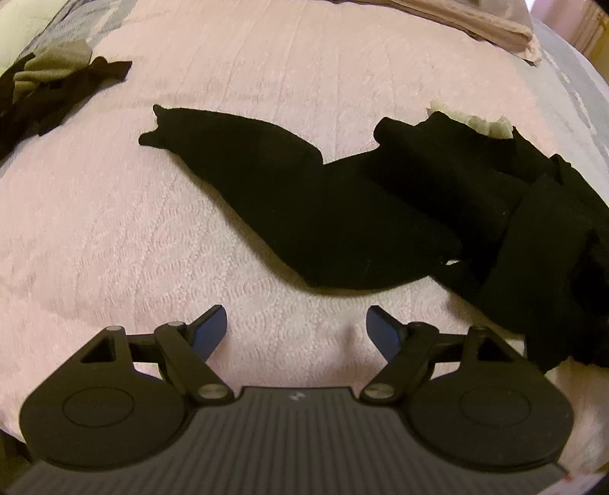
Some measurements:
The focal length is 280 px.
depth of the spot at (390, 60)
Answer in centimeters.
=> 28.1
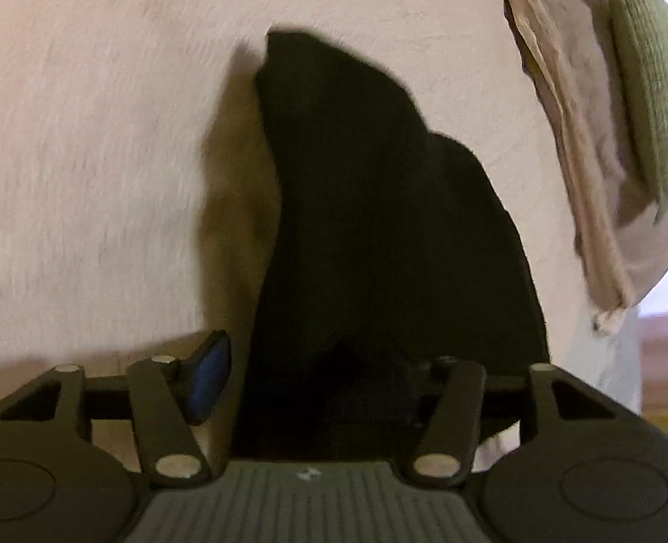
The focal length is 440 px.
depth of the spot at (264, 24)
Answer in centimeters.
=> 19.7
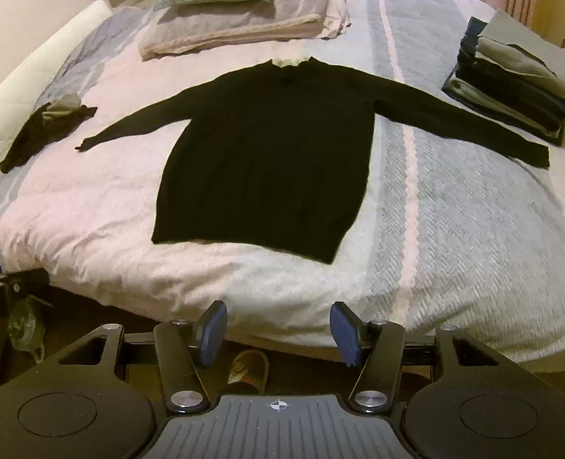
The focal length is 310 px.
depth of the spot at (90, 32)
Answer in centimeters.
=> 111.7
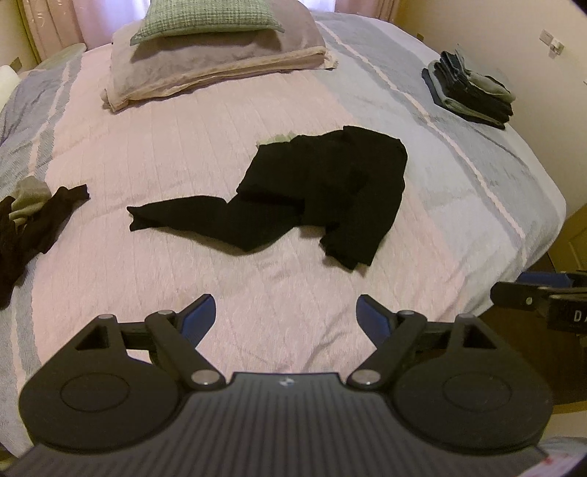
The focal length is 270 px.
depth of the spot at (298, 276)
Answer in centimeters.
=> 43.4
